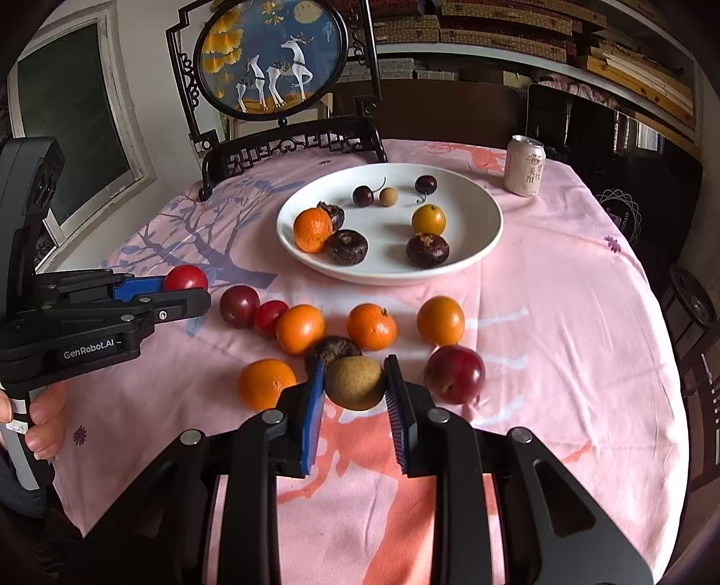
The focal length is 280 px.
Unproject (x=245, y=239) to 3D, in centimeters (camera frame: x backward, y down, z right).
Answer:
(-34.3, -7.3, -14.7)

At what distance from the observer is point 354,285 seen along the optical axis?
26.1 centimetres

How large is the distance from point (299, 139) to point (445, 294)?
0.463 m

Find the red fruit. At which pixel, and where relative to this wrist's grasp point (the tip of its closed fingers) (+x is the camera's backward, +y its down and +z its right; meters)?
(186, 278), offset (-0.025, -0.047, -0.111)

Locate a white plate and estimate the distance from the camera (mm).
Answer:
(488, 212), 284 mm

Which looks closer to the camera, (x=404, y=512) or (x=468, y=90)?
(x=404, y=512)

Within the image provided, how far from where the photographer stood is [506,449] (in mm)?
62

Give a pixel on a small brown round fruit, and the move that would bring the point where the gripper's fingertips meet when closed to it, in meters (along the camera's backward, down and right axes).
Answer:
(356, 381), offset (0.024, -0.002, -0.001)

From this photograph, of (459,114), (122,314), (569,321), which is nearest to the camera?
(122,314)

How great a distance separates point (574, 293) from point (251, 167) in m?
0.620

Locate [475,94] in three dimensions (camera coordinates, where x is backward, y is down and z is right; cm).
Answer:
(-81.0, -78.8, 47.1)

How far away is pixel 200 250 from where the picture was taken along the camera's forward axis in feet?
1.141

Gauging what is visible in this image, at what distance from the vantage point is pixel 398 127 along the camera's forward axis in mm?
1045

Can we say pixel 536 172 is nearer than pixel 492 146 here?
Yes

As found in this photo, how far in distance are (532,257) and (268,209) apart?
35.5 centimetres

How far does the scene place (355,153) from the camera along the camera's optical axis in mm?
539

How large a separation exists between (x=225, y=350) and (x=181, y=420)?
76mm

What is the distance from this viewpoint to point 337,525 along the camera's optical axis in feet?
0.397

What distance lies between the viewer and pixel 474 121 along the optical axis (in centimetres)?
88.7

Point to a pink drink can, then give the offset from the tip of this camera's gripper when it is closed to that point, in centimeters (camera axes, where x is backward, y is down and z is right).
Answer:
(524, 167), offset (-20.0, -22.8, 25.2)

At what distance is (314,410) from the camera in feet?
0.274
